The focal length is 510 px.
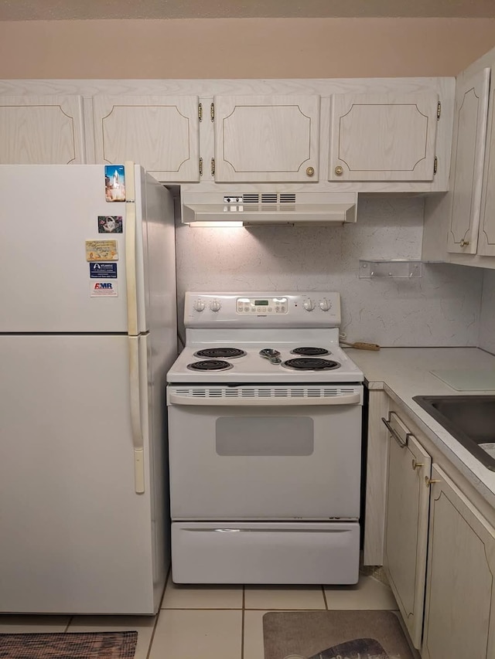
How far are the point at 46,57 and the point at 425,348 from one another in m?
2.39

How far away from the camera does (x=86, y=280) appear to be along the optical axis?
5.72 feet

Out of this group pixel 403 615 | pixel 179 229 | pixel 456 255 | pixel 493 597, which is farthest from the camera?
pixel 179 229

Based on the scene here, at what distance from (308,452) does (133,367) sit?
2.64ft

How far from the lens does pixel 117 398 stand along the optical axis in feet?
5.95

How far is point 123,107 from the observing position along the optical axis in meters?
2.17

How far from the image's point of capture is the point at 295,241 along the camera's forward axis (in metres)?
2.62

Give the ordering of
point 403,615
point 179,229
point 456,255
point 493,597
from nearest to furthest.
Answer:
point 493,597 < point 403,615 < point 456,255 < point 179,229

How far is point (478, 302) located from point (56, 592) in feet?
7.73

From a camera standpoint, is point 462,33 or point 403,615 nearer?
point 403,615

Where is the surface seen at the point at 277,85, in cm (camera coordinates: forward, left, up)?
(219, -13, 105)

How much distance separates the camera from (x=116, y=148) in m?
2.20

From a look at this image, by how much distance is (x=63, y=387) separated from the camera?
1806mm

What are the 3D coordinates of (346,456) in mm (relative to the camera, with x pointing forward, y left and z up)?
(2066, -404, -516)

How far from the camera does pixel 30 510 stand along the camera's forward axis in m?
1.88

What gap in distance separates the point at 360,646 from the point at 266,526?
1.77 ft

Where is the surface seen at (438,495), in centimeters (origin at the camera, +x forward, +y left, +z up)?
(147, -55, -48)

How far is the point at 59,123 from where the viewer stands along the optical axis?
2.17 metres

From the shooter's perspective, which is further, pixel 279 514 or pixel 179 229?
pixel 179 229

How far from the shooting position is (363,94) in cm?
217

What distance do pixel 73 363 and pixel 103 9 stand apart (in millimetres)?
1682

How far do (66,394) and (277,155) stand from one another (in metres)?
1.32

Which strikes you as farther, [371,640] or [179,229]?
[179,229]
